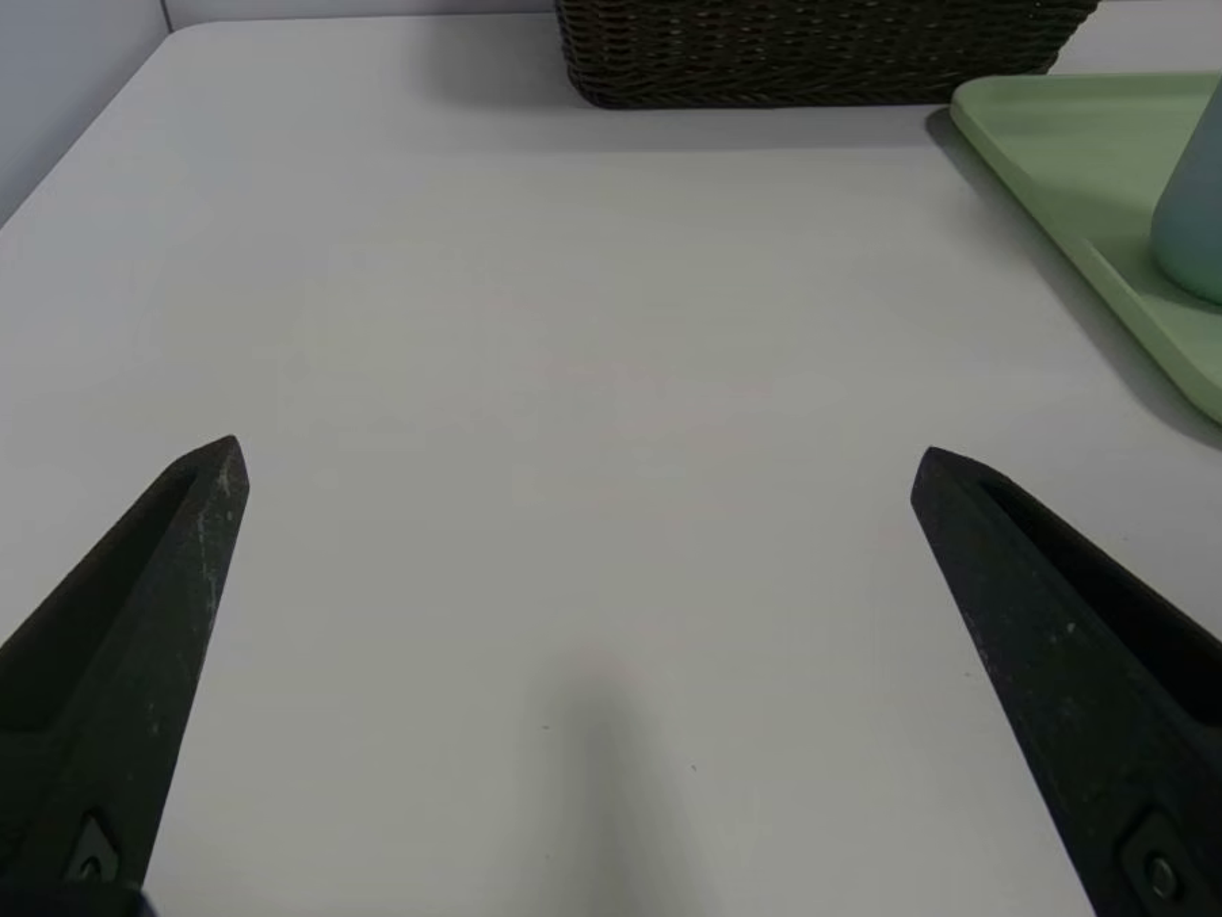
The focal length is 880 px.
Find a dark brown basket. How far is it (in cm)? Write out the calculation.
Location: (659, 52)
Opposite edges: (565, 54), (1056, 54)
Size in the image = 1056 - 565 = 491 px
True size ≈ 23.6 cm
Distance = focal length × true size / size in the image = 880 × 23.6 / 491 = 42.3 cm
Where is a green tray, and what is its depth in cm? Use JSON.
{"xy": [1081, 137], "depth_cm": 40.1}
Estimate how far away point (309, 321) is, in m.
0.32
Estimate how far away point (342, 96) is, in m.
0.47
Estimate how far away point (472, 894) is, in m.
0.17
